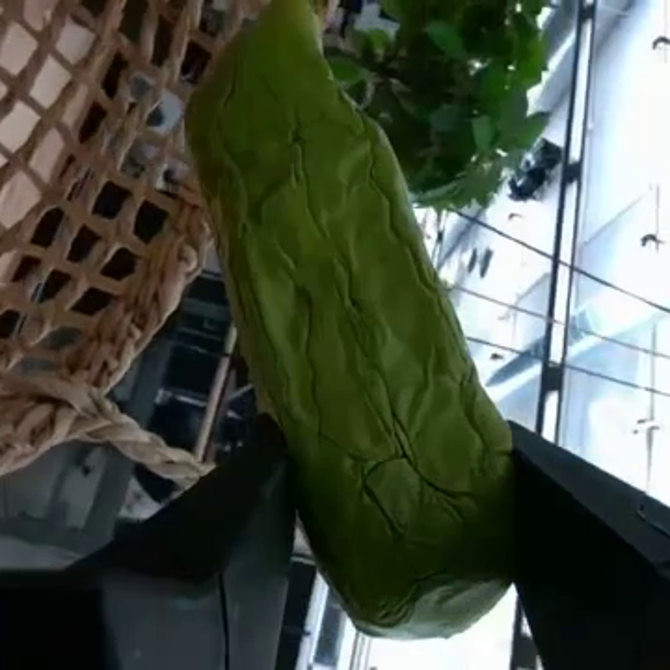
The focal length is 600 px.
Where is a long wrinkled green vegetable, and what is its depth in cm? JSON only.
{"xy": [339, 319], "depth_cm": 9.7}
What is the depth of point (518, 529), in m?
0.09
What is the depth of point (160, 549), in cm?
6.1
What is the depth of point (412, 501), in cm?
9.0
